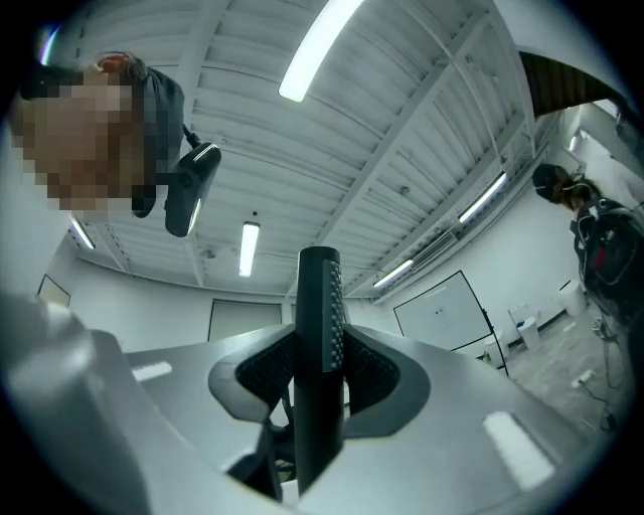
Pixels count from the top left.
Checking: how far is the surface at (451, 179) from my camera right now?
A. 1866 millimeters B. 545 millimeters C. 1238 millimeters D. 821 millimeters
A
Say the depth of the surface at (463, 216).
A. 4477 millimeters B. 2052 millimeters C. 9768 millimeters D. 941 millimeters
B
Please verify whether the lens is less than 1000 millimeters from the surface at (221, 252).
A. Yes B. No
B
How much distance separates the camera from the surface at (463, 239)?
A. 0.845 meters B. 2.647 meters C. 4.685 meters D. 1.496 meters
B
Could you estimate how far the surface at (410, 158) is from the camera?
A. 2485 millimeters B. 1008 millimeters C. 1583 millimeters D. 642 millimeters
C
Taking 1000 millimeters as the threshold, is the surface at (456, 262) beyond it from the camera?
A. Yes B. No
A
